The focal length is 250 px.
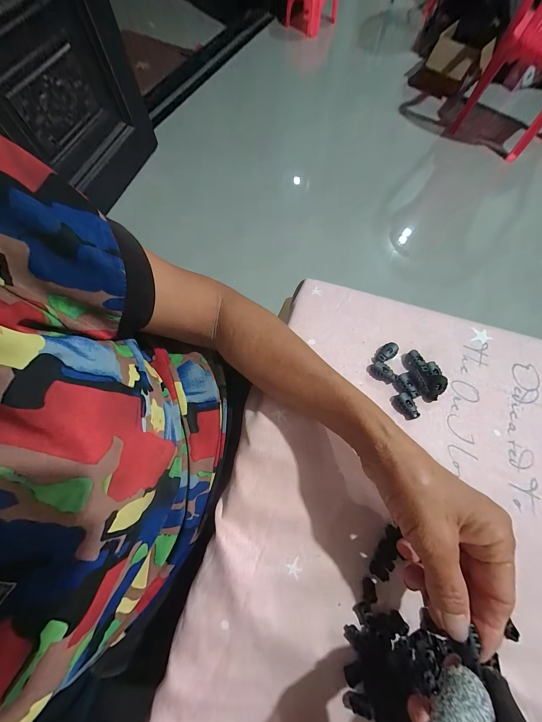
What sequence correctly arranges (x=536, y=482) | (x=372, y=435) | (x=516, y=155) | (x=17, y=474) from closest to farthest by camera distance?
(x=17, y=474) < (x=372, y=435) < (x=536, y=482) < (x=516, y=155)

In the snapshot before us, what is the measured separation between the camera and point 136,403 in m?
0.18

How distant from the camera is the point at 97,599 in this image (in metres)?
0.16

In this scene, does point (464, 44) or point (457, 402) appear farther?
point (464, 44)

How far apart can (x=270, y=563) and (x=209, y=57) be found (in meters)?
2.52

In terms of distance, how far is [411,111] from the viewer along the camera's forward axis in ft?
4.43

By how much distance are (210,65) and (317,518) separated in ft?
7.99

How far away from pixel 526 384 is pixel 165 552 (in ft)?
1.35

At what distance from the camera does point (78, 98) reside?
0.74 m

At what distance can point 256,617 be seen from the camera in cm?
19.9

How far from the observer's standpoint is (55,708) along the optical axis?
433mm

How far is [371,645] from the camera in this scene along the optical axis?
0.20 meters

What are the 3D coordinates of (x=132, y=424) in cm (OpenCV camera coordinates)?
(-9.6, 4.4, 17.2)

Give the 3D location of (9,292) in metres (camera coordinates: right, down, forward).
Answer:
(-0.143, -0.037, 0.136)

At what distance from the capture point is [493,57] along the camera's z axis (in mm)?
1352

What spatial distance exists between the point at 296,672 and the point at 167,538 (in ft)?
0.47

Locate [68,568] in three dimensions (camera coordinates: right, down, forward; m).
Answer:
(-0.116, 0.119, 0.142)

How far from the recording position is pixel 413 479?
0.17 m

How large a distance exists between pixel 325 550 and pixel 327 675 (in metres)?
0.08

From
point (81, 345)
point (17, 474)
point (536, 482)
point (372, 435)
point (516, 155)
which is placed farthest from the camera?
point (516, 155)

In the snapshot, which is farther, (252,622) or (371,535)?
(371,535)

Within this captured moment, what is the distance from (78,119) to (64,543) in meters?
1.19

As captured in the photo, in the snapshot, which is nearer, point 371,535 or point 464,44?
point 371,535
